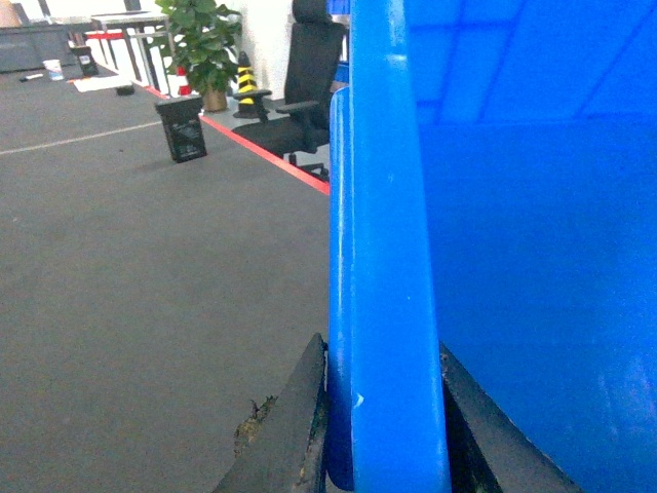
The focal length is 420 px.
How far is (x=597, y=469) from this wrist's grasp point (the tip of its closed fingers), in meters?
0.17

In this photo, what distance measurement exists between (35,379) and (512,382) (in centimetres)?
47.3

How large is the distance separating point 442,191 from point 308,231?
45.6 cm

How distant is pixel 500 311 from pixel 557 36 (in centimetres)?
15.3

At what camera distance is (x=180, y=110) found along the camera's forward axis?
37.71 inches

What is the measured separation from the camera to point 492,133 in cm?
28.1

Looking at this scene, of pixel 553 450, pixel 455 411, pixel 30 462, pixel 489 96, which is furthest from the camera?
pixel 30 462

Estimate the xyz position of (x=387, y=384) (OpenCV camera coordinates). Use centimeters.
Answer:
(0.8, 2.2, 7.0)

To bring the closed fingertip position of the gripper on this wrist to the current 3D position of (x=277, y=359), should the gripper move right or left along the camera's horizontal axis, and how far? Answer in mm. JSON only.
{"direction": "left", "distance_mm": 75}

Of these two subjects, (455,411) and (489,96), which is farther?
(489,96)

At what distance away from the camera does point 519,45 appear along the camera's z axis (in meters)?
0.23

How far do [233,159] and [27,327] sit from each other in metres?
0.60

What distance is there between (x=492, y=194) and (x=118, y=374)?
16.18 inches

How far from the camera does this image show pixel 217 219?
0.76 metres

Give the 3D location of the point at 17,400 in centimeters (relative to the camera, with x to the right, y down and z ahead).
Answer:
(-32.3, 14.5, 41.7)

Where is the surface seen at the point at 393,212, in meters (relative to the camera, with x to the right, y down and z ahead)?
(0.011, -0.009, 0.083)

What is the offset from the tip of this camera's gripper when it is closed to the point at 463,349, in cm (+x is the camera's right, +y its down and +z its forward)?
(6.1, 3.0, 13.3)

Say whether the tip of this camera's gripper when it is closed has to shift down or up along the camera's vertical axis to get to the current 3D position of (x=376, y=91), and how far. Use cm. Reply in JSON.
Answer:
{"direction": "up", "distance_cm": 6.2}

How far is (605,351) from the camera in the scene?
0.747 feet

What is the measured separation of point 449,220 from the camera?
9.90 inches

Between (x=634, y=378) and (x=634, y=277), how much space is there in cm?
5.7

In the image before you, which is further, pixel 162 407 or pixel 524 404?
pixel 162 407

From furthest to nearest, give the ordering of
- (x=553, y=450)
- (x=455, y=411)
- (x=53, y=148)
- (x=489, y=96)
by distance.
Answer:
1. (x=53, y=148)
2. (x=489, y=96)
3. (x=553, y=450)
4. (x=455, y=411)

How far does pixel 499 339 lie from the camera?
23.6 centimetres

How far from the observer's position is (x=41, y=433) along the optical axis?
38.2cm

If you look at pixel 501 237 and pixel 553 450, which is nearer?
pixel 553 450

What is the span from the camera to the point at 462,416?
0.254ft
